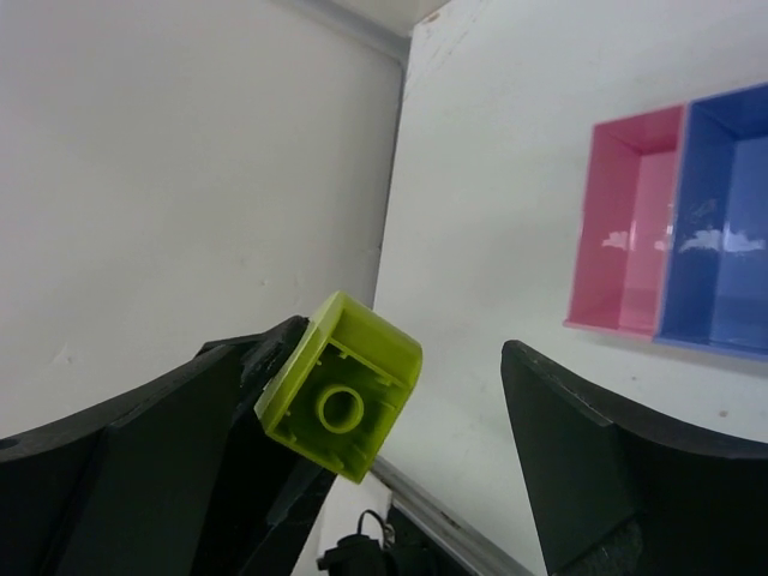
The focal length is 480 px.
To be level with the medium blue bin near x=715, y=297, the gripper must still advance 5.5 in.
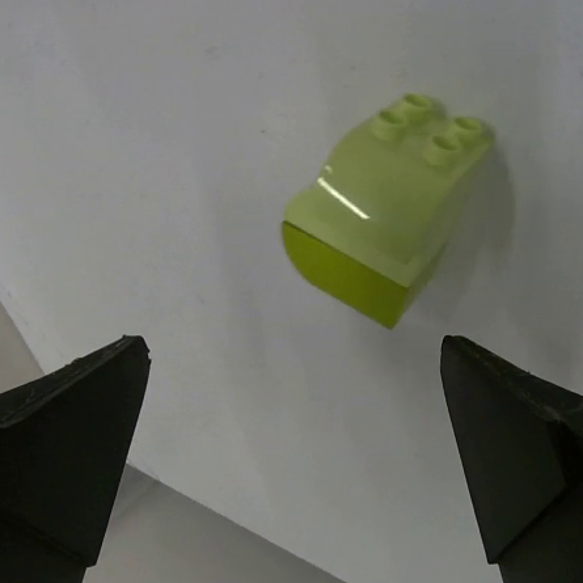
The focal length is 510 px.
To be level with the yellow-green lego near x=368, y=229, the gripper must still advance 0.8 in.
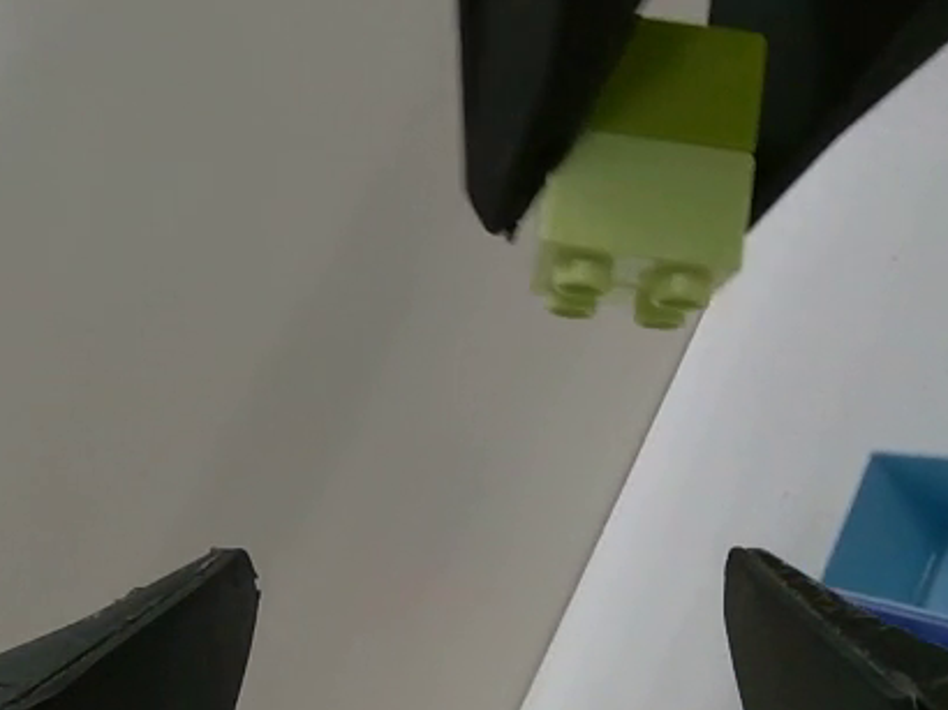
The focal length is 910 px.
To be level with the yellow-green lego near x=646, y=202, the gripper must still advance 1.6 in.
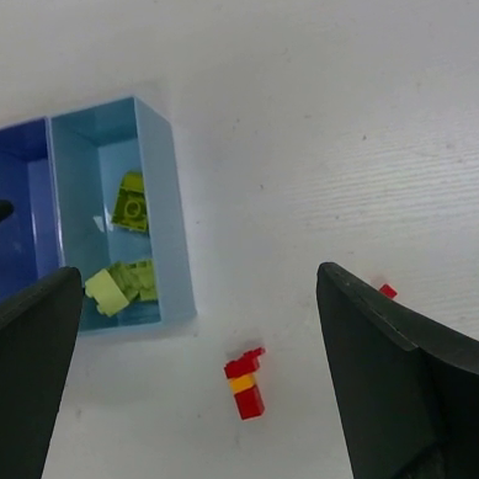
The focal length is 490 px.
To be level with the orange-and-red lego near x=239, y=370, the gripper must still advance 2.5 in.
